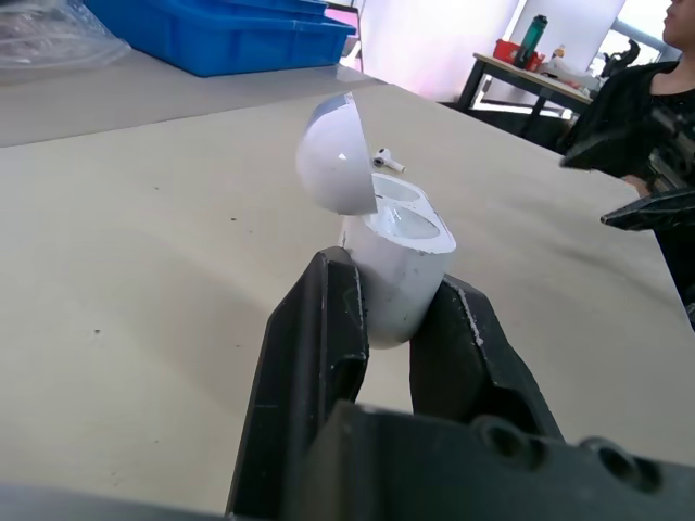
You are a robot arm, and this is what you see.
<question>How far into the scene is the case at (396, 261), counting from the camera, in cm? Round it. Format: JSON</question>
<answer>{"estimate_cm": 8}</answer>
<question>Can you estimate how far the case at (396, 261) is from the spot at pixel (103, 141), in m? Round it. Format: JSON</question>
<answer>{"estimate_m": 0.26}</answer>
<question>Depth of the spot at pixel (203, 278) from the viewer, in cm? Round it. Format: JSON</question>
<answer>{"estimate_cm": 19}</answer>
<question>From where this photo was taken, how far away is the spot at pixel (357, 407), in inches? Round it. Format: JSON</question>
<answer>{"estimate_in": 2}</answer>
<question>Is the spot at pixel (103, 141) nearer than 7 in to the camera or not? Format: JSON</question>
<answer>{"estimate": false}</answer>
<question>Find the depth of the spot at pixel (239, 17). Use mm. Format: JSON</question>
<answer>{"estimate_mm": 413}</answer>
